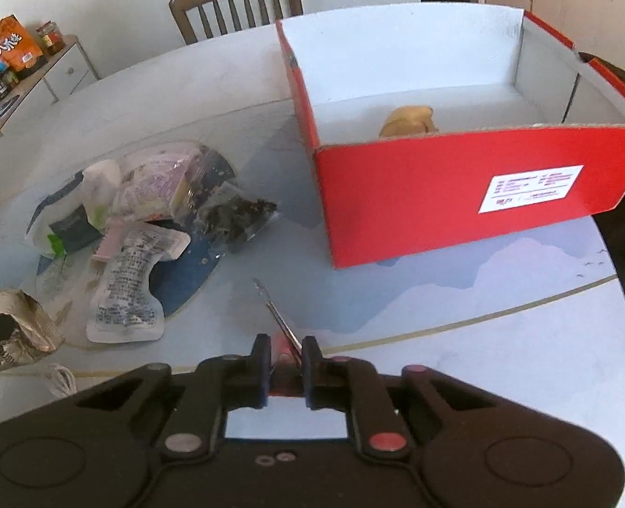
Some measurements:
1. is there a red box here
yes
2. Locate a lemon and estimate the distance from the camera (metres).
can't see any lemon
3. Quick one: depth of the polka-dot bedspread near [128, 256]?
no polka-dot bedspread in this image
